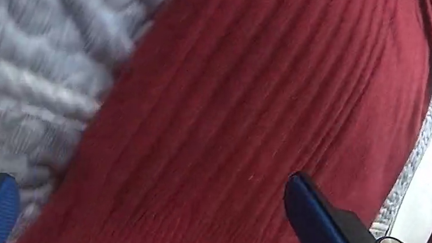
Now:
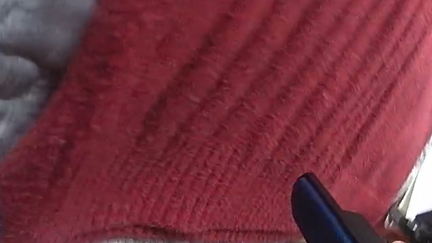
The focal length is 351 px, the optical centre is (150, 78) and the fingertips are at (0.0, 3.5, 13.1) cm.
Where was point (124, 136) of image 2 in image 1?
[104, 204]
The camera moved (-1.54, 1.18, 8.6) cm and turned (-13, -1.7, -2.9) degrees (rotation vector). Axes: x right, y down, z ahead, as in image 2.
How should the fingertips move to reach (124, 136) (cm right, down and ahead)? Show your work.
Same point in image 1: (104, 204)
Lens distortion: too large to triangulate
Depth by eye ≈ 11.9 cm
Right of the camera = (x - centre x) * depth / focal length = (124 - 150) * 11.9 / 351 = -0.9 cm
Down from the camera = (y - centre y) * depth / focal length = (136 - 78) * 11.9 / 351 = 2.0 cm
From the fingertips = (right, down, depth) - fingertips = (-0.9, 2.0, 11.9) - (0.0, 3.5, 13.1) = (-0.9, -1.5, -1.2) cm
Would closing now pinch that exact spot? maybe
